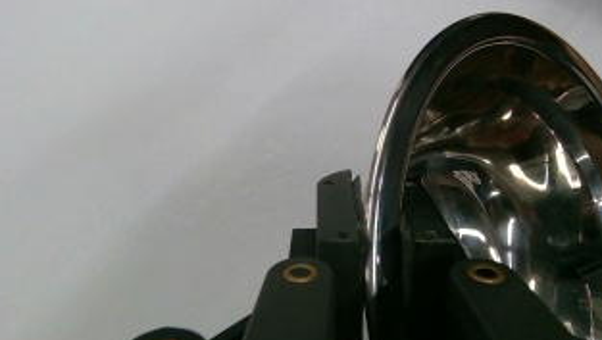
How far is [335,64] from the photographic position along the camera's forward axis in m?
0.236

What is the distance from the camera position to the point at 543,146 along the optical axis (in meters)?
0.164

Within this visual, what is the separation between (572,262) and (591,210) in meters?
0.022

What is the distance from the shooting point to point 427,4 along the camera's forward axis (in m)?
0.257

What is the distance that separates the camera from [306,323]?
6.1 cm

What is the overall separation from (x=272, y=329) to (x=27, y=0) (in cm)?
26.5

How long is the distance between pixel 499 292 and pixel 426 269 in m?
0.015

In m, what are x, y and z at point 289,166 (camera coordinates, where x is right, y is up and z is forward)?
(-0.005, 0.002, 0.210)

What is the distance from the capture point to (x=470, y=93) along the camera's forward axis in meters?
0.150

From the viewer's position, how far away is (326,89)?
0.752 ft

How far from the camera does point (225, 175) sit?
207 mm

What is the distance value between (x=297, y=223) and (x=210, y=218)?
1.59 inches

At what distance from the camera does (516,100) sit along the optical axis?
0.159 meters

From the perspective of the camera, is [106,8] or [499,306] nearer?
[499,306]

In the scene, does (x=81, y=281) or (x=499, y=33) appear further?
(x=81, y=281)

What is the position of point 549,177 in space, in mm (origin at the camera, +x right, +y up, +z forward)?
(102, -3, 164)

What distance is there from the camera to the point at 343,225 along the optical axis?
0.280 ft

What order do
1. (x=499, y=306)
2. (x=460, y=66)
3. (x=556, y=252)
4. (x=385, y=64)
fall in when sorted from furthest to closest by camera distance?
(x=385, y=64)
(x=556, y=252)
(x=460, y=66)
(x=499, y=306)

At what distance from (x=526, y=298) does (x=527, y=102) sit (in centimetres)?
12.0

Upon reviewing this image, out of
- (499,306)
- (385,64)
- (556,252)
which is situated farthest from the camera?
(385,64)

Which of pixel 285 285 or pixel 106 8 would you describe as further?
pixel 106 8

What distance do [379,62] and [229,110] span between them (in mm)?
89

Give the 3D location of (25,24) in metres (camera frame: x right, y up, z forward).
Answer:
(-0.149, 0.079, 0.240)
